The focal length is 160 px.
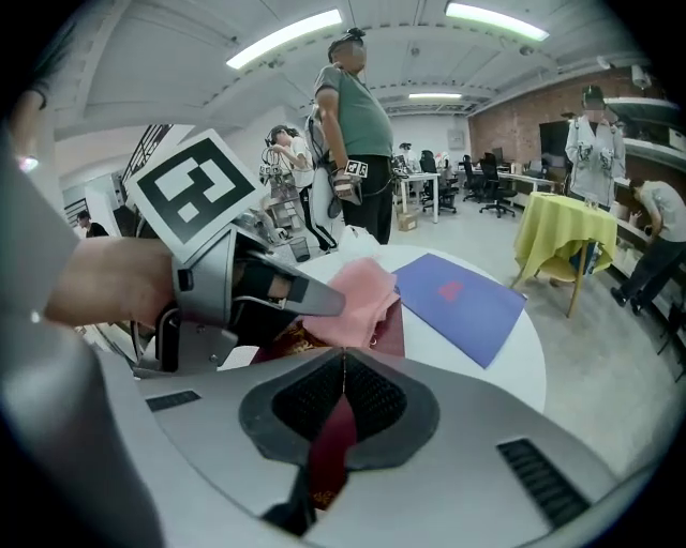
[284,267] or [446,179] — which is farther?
[446,179]

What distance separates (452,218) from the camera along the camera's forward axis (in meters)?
2.408

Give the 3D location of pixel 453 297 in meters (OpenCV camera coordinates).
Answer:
(0.166, 0.045, 0.219)

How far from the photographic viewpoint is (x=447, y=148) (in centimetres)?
362.8

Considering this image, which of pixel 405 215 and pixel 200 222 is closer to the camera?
pixel 200 222

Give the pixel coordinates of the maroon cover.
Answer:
(332,443)

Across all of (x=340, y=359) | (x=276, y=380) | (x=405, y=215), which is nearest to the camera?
(x=276, y=380)

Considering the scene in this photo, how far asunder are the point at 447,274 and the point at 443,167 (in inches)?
157.36

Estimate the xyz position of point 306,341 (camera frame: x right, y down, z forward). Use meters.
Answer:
(-0.041, 0.078, 0.159)

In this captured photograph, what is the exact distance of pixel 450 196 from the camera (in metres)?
2.759

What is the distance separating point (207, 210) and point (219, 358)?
0.319ft

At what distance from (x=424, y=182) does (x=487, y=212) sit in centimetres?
135.6

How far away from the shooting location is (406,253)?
36.3 cm

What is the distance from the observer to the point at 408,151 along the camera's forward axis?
292.4 centimetres

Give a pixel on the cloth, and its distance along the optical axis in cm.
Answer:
(359,300), 17.6 cm

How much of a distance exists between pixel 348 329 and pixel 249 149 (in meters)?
4.596

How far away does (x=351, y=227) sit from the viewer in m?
0.392

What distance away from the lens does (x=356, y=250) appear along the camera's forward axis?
0.366 m

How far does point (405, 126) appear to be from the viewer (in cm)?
351.4
